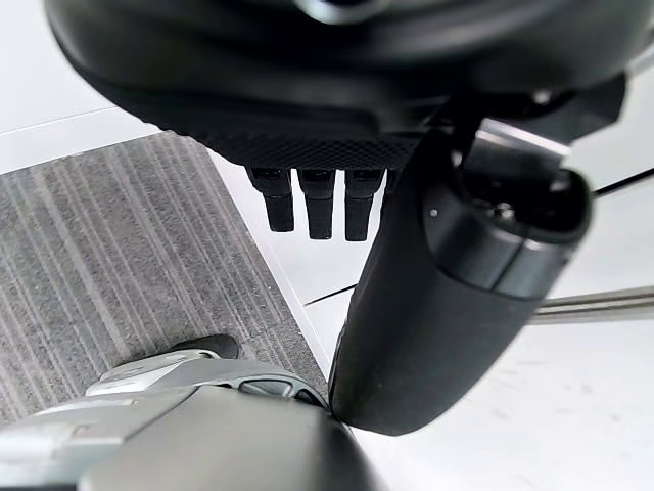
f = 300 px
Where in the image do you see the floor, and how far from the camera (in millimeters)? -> (103, 257), 544 mm
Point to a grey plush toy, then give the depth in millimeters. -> I don't see a grey plush toy.
